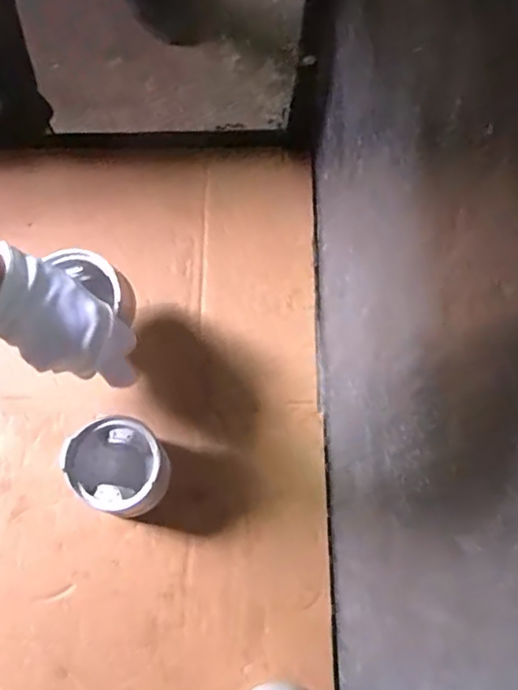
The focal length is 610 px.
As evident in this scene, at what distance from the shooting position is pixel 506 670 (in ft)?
0.795

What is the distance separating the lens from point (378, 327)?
1.554 feet

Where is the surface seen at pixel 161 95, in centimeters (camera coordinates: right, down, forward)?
(-16.4, -41.6, 102.2)

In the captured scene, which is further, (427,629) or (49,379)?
(49,379)

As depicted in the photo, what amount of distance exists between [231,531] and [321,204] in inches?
14.27

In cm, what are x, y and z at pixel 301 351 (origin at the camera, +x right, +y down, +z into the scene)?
(4.5, 0.7, 66.2)

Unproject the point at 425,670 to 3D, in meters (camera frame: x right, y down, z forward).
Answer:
(0.096, 0.188, 0.351)

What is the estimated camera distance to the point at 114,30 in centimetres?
100.1

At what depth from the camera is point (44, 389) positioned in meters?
0.635

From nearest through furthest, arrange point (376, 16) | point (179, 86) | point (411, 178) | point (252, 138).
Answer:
point (411, 178) → point (376, 16) → point (252, 138) → point (179, 86)

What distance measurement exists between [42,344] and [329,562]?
0.337m

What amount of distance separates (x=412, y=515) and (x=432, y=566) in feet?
0.152

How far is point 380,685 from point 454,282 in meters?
0.304

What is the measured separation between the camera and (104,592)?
1.874 ft

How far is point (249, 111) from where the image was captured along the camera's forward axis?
1023 mm

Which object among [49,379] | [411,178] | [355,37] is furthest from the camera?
[49,379]

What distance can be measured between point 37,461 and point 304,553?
0.925 ft

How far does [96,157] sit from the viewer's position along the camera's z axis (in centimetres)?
75.5

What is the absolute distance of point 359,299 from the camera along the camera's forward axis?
0.524m

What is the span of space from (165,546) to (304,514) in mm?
139

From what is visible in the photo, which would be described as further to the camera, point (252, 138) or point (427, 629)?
point (252, 138)

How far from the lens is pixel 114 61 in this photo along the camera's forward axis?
39.58 inches

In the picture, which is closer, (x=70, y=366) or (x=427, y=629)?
(x=427, y=629)
